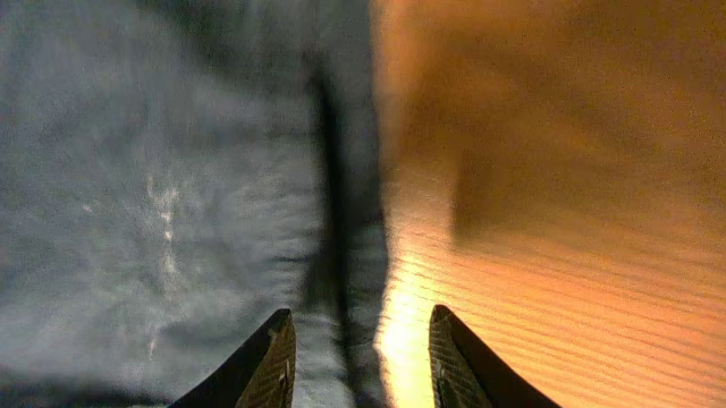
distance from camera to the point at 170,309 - 142 millimetres
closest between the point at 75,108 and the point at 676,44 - the point at 676,44
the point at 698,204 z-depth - 101 millimetres
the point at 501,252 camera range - 112 millimetres
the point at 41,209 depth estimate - 129 millimetres
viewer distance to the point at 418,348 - 128 millimetres
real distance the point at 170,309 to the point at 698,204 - 177 millimetres
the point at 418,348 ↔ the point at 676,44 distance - 113 millimetres
